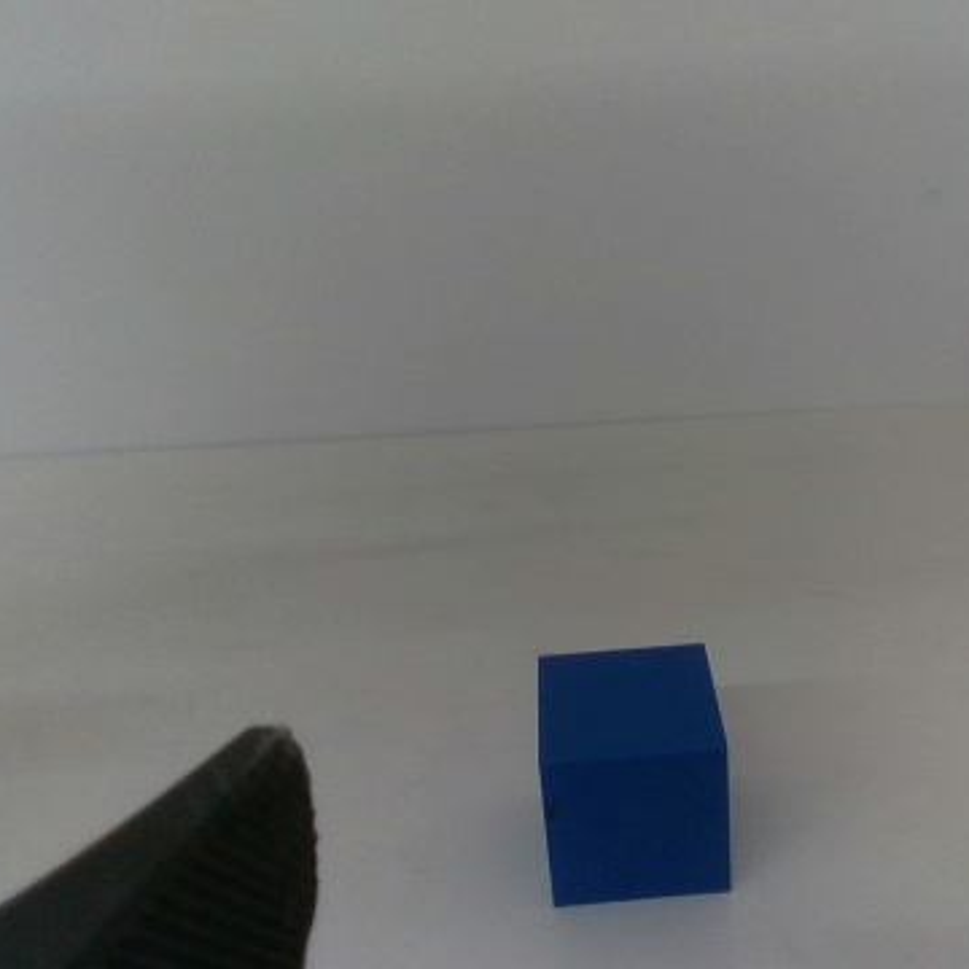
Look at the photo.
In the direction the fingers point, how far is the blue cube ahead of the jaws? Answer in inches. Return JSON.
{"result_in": 7.0}
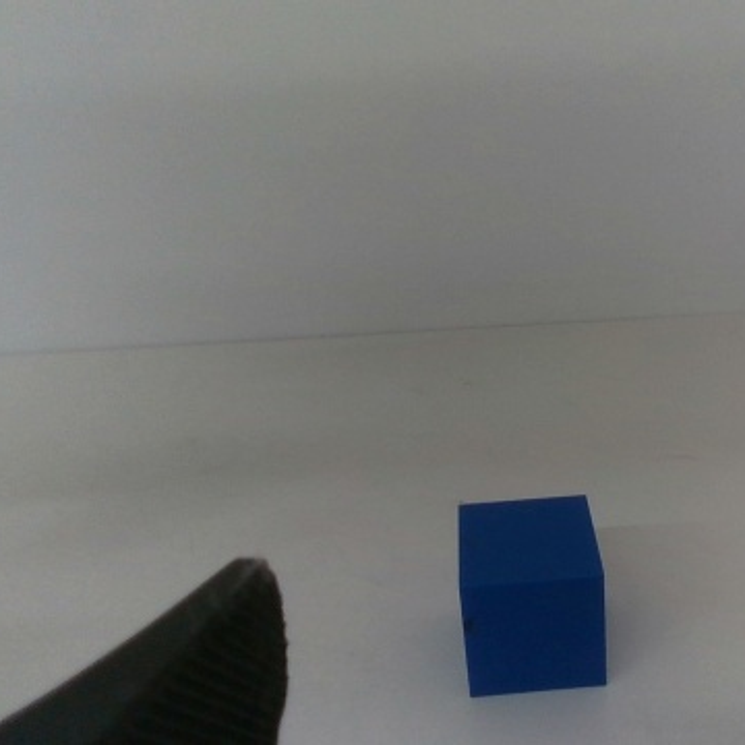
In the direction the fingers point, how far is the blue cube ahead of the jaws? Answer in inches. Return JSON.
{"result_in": 7.1}
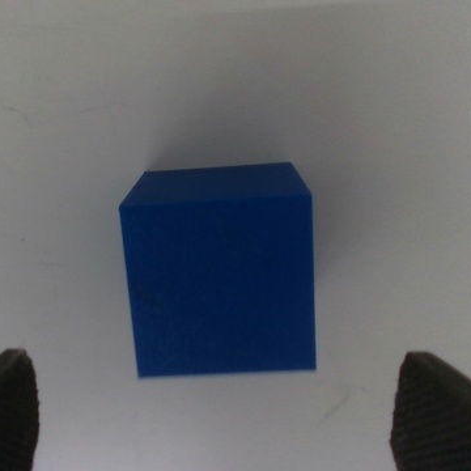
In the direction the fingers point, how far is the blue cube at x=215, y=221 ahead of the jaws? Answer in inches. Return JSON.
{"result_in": 1.5}
